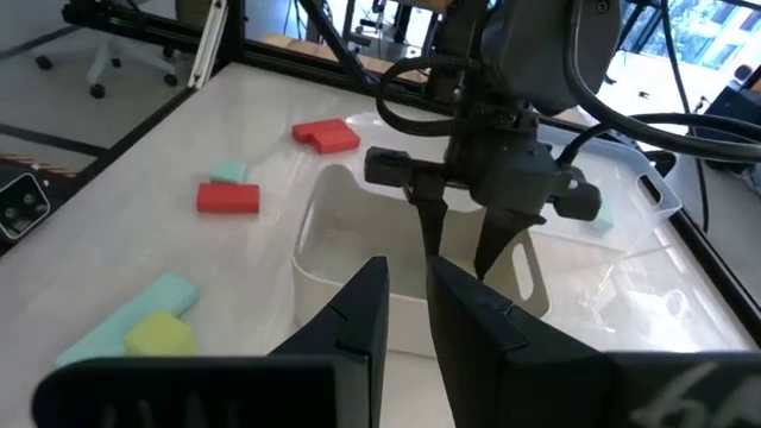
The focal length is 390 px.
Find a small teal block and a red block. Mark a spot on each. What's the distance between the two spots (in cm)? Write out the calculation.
Small teal block: at (228, 172), depth ≈ 41.5 cm
Red block: at (222, 197), depth ≈ 38.8 cm
Gap in the image plane ≈ 2.8 cm
Depth gap = 41.5 - 38.8 = 2.7 cm
Straight-line distance = √(gap in the image plane² + depth gap²) = √(2.8² + 2.7²) = 3.9 cm
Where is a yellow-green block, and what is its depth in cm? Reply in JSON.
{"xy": [162, 338], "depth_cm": 26.0}
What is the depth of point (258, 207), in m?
0.40
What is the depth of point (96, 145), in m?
1.66
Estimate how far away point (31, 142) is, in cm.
159.6
